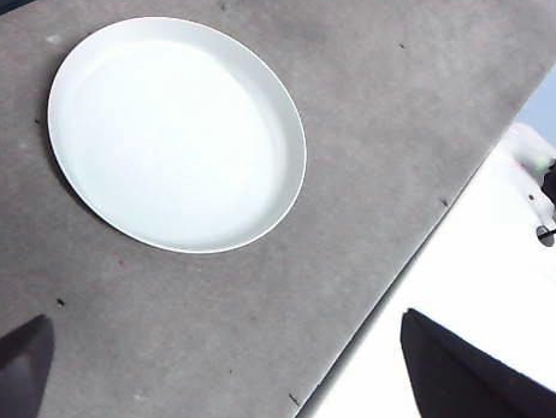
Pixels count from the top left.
Query: How far does the plate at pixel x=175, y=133 sit to either side of the jaws (inches)?
Result: left: 1.6in
Query: How far in front of the end effector tip, along its axis, is the plate (inches)?
Result: 11.1in
